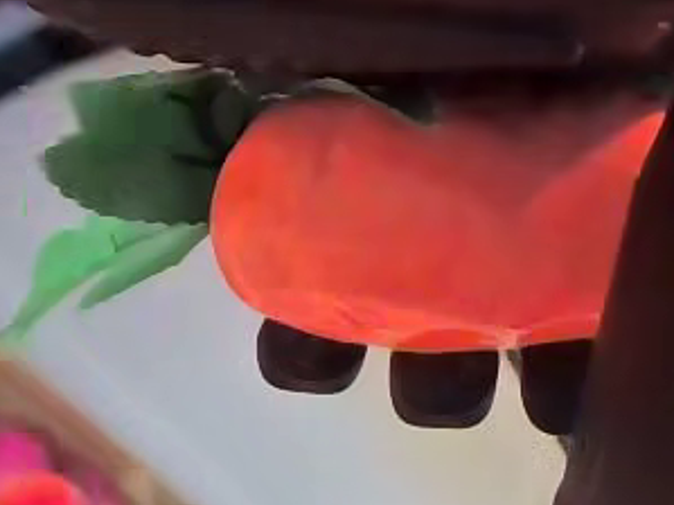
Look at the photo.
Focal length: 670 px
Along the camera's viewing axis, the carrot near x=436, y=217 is 9.0 centimetres out.
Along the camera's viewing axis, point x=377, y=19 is 6.2 centimetres out.
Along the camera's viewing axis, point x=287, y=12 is 6.6 centimetres out.
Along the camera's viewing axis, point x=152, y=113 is 11.3 centimetres out.
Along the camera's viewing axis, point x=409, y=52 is 6.6 centimetres out.
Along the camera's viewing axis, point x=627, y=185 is 8.2 centimetres out.
